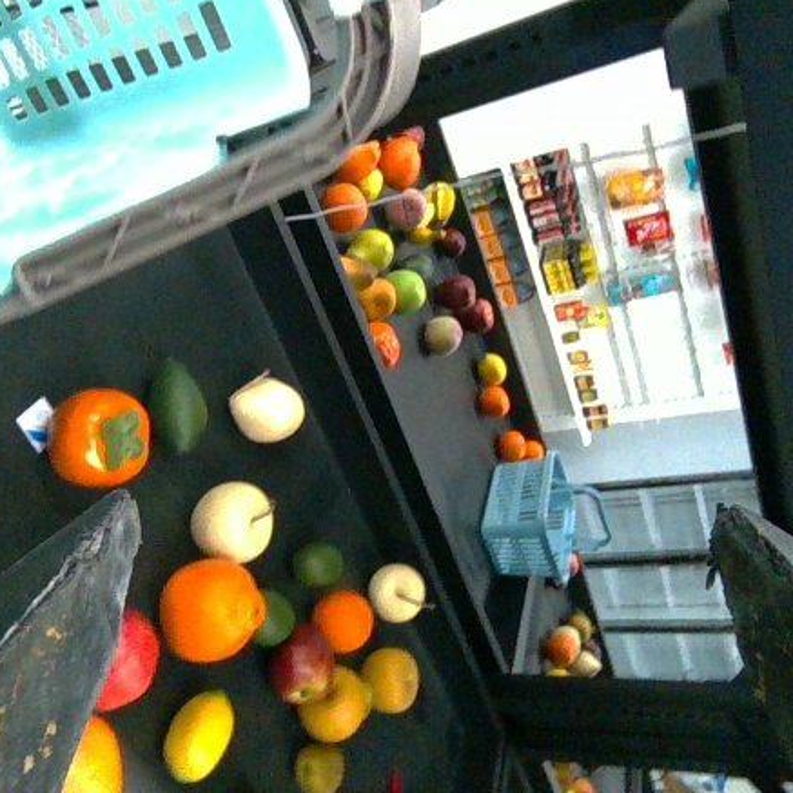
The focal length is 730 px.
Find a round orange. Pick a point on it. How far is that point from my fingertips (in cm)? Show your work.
Where the fingertips would meet: pixel (420, 517), depth ≈ 10.2 cm
Round orange: pixel (343, 616), depth ≈ 91.3 cm
Ahead = object depth − fingertip depth = 91.3 − 10.2 = 81.1 cm
Right of the fingertips ≈ -2.5 cm
Down from the fingertips ≈ 29.6 cm
Total distance = √(ahead² + right² + down²) = √(81.1² + (-2.5)² + 29.6²) = 86.4 cm
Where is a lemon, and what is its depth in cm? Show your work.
Pixel: (198, 737)
Opposite edges: (171, 722), (225, 749)
Size in the image = √((225 − 171)² + (749 − 722)²) = 60 px
True size ≈ 5.6 cm
Distance = focal length × true size ÷ size in the image = 730 × 5.6 ÷ 60 = 68.1 cm
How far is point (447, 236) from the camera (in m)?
1.636
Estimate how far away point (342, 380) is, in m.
0.980
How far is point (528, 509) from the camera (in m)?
1.603
